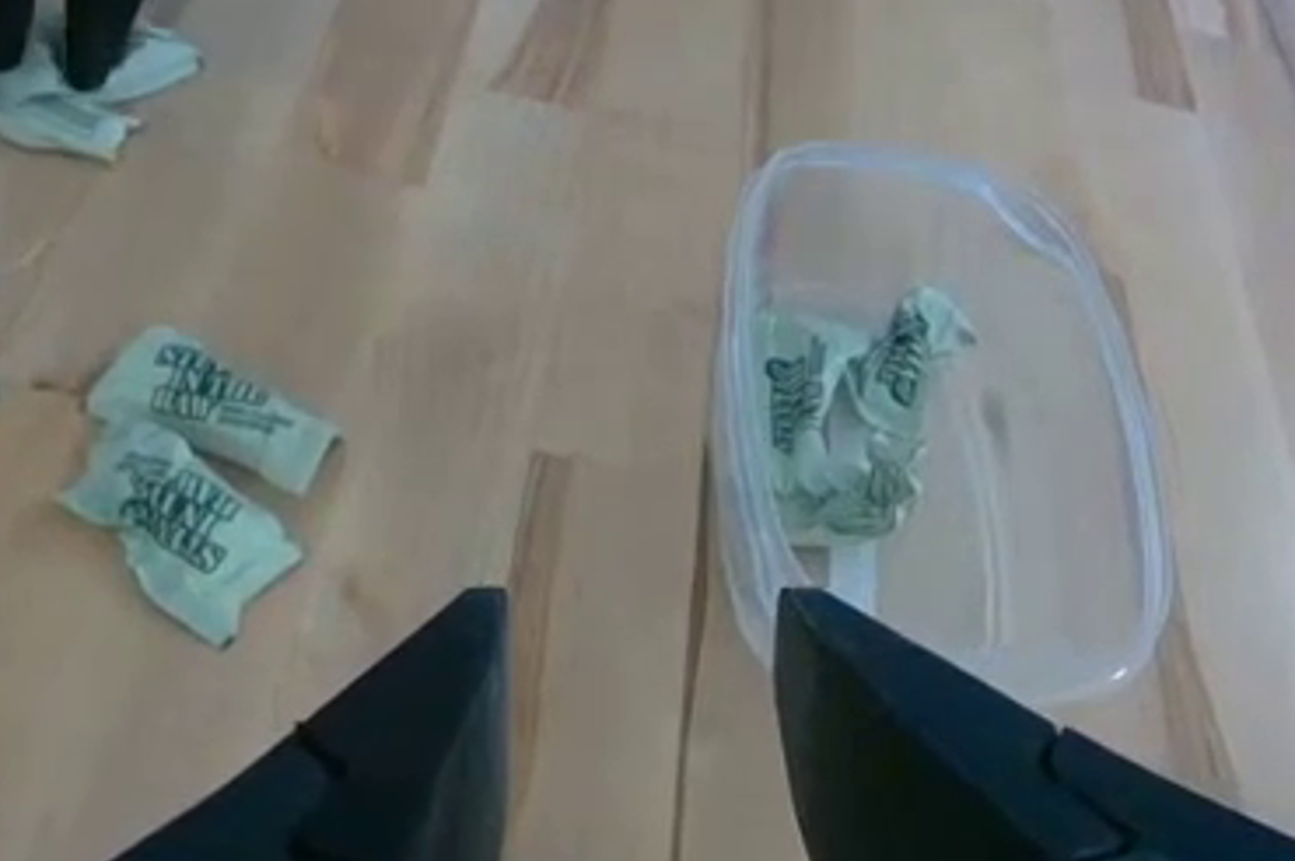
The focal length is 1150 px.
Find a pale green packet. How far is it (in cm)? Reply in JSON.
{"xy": [204, 537], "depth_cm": 24.6}
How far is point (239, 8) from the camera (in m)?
0.351
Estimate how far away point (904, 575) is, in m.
0.282
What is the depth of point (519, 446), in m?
0.283
